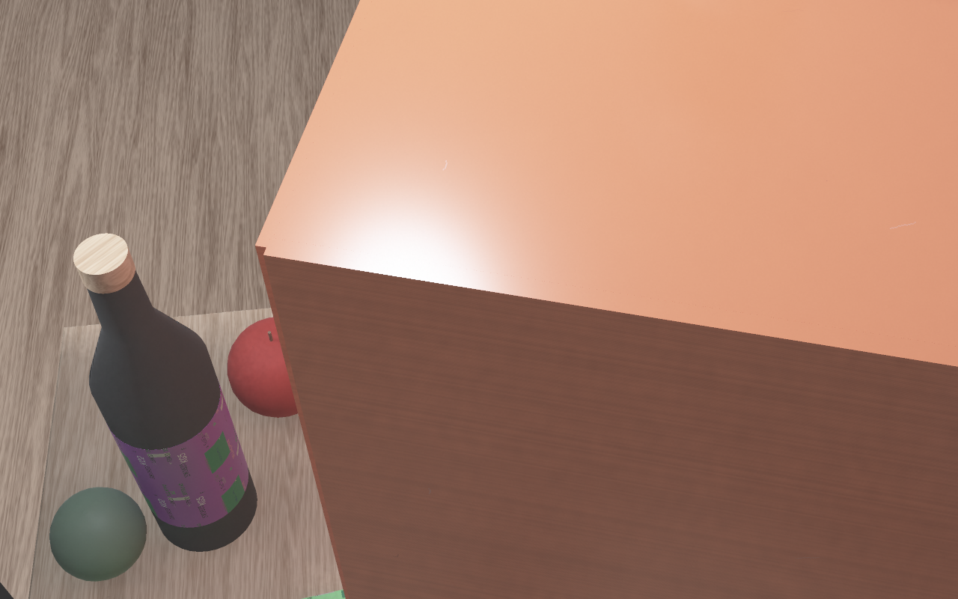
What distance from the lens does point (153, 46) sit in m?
2.450

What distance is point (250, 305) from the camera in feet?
6.665

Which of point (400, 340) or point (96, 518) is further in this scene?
point (96, 518)

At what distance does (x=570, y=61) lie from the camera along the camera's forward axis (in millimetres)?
363

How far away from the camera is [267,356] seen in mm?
885

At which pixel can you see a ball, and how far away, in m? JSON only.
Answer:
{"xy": [98, 534], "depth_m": 0.808}

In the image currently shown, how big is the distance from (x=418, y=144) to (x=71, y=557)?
58.2 cm

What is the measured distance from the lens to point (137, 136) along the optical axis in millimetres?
2288

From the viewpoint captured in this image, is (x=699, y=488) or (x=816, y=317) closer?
(x=816, y=317)

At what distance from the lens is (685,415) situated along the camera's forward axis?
1.099 ft

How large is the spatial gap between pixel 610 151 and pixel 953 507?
0.145m

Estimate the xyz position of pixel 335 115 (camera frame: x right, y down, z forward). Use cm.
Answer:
(-4.3, -5.5, 35.0)

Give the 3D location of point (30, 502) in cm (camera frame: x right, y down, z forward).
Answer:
(-69.4, 31.4, 180.4)

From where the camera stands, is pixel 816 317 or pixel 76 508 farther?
pixel 76 508

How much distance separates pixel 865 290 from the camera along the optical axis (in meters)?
0.308

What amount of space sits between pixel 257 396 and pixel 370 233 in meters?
0.592

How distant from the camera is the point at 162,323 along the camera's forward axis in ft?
2.318

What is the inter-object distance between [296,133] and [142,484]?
5.122 feet
